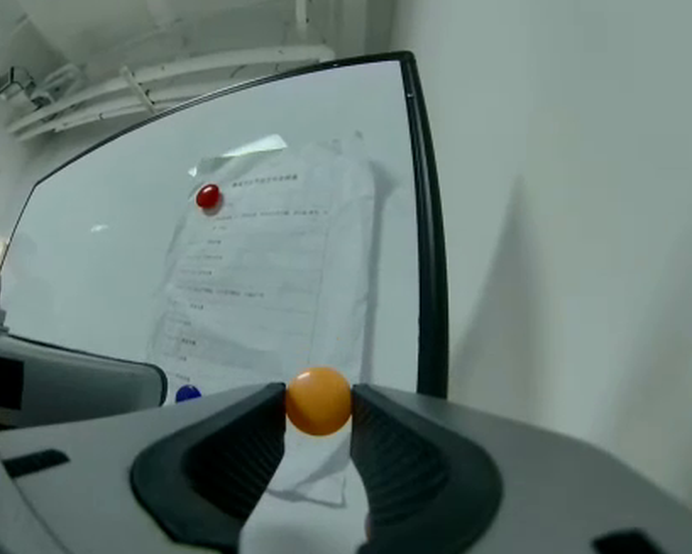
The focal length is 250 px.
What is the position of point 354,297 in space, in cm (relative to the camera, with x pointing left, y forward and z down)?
(-0.6, 18.3, 1.5)

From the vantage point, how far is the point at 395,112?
23.5cm

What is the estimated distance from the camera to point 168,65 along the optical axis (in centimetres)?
105.2

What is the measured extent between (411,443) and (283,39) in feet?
7.947

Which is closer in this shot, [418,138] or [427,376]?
[427,376]

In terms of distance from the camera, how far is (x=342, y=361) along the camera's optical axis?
0.562 feet

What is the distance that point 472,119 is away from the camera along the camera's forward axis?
0.463 m

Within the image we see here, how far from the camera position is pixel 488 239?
16.55 inches

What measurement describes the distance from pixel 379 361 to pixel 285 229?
131 millimetres

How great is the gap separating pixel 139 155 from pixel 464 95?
2.221ft

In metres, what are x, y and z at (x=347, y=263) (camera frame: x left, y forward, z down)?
(-0.001, 0.192, -0.010)

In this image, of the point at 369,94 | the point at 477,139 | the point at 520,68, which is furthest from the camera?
the point at 477,139

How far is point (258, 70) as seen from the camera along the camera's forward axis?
131.9 cm

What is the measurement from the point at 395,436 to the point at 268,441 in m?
0.054

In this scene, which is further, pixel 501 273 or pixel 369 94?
pixel 501 273

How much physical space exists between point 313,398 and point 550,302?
0.998 ft

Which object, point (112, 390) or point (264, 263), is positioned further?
point (264, 263)

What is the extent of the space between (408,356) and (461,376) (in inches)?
14.59

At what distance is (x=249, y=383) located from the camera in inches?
7.03

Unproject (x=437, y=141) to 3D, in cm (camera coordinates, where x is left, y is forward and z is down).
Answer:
(-27.2, 67.4, -38.6)

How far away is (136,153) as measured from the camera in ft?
1.052

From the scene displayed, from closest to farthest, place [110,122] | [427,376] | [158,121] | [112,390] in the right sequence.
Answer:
[112,390] < [427,376] < [158,121] < [110,122]

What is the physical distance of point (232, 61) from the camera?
110.1 cm
